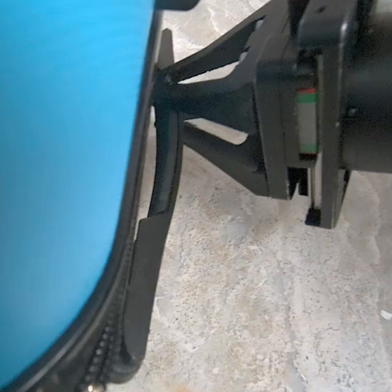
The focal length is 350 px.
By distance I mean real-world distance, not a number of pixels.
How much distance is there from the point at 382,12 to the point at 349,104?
0.036 m

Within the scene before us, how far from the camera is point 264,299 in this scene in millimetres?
223

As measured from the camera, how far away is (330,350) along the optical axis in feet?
0.703

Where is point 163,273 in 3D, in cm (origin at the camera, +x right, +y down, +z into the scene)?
(-2.1, 4.4, 21.3)

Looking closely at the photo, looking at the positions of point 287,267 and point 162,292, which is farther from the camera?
point 287,267

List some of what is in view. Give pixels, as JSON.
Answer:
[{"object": "black side strip", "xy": [143, 281]}]

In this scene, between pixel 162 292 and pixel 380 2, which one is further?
pixel 162 292

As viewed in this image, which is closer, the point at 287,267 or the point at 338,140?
the point at 338,140

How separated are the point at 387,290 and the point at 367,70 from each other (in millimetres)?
149

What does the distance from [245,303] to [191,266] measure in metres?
0.036

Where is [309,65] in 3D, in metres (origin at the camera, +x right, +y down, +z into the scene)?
(0.037, -0.042, 0.143)

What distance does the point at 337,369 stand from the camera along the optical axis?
207mm

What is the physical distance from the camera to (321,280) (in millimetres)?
244

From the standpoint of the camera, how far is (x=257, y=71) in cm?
14.7

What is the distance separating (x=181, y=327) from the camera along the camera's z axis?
19.5cm

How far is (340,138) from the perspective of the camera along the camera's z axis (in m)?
0.161

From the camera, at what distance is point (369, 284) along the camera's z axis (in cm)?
25.3

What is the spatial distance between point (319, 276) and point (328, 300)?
0.015 meters
